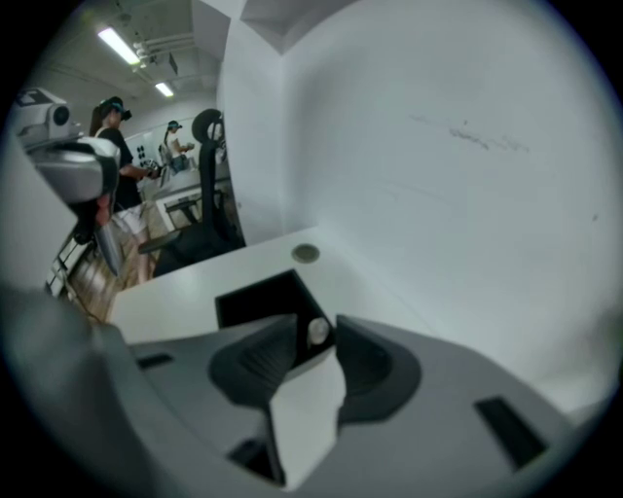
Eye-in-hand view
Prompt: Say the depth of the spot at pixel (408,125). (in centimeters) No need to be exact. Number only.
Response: 15

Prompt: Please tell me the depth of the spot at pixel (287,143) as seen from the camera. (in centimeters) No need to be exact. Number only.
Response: 45

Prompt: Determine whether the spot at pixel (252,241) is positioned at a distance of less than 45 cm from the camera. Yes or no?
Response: No

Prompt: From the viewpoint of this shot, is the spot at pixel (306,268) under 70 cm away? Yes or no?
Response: Yes

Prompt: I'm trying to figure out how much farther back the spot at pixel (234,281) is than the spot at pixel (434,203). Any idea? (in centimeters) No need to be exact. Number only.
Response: 12

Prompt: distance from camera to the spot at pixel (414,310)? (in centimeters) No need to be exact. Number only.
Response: 24

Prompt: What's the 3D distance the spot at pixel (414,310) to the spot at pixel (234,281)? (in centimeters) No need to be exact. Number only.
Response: 37

